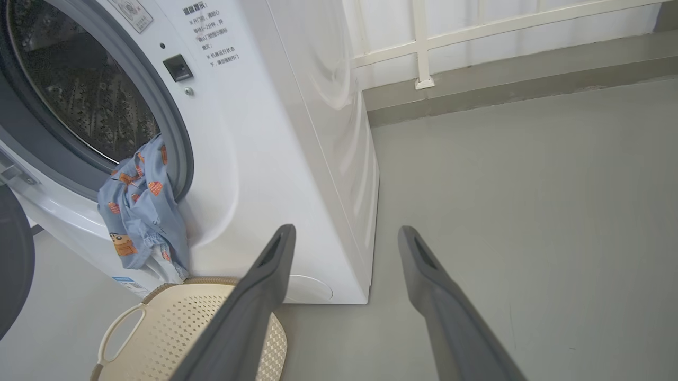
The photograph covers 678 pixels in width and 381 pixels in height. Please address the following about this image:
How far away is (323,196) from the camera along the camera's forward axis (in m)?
0.296

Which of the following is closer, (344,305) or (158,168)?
(158,168)

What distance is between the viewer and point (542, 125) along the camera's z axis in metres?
0.683

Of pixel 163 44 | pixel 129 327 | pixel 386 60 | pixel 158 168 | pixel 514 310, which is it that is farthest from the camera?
pixel 386 60

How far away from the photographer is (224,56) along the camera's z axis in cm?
20.4

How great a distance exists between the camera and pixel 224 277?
440 millimetres

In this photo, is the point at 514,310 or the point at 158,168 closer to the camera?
the point at 158,168

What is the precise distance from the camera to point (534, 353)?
32.6cm

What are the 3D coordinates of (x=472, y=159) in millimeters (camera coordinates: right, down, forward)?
(344, -77, 661)

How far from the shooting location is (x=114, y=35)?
0.222m

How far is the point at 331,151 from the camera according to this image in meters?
0.331

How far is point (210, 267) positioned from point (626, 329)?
23.52 inches

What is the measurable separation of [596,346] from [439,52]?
0.870 m

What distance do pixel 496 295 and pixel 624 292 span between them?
6.55 inches

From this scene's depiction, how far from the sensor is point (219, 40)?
0.197 m

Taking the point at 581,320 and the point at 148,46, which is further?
the point at 581,320

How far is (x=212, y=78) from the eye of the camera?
219 millimetres

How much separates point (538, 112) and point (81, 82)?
1067mm

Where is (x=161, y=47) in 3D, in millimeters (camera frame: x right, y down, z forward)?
(-156, -125, 223)

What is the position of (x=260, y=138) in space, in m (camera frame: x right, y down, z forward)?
(-0.075, -0.049, 0.249)

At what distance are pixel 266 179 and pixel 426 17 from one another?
79.7 cm

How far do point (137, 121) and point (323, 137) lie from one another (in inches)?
18.54

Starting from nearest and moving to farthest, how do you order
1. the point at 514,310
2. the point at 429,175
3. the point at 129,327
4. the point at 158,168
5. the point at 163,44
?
the point at 163,44 → the point at 158,168 → the point at 514,310 → the point at 129,327 → the point at 429,175
